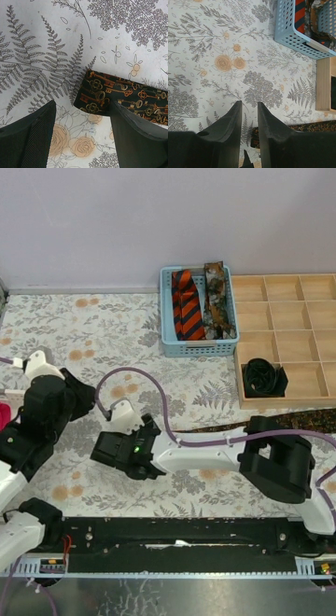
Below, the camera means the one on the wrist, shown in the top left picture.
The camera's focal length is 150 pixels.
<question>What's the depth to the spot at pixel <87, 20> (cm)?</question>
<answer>16.3 cm</answer>
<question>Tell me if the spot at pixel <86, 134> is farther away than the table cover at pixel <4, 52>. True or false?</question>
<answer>true</answer>
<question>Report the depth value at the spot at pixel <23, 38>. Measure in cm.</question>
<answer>14.4 cm</answer>
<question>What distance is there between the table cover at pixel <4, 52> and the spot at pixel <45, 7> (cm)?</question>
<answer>5.8 cm</answer>
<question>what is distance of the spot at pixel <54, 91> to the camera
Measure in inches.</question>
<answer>6.3 in</answer>
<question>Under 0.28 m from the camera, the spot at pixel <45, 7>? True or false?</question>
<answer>true</answer>
